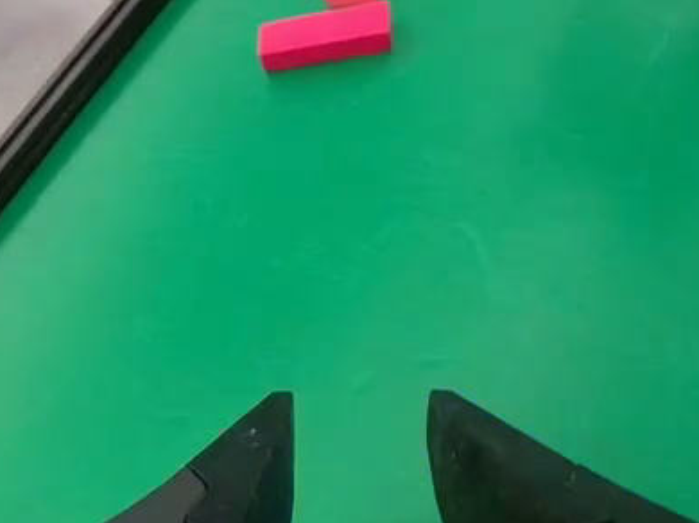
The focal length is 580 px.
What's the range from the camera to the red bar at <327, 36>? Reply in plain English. From where the picture was taken, the red bar at <327, 36> is about 324 mm away.
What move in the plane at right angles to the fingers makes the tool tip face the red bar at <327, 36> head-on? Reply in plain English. Aiming the tool tip at the red bar at <327, 36> without moving forward requires 1 mm to the left and 97 mm up.
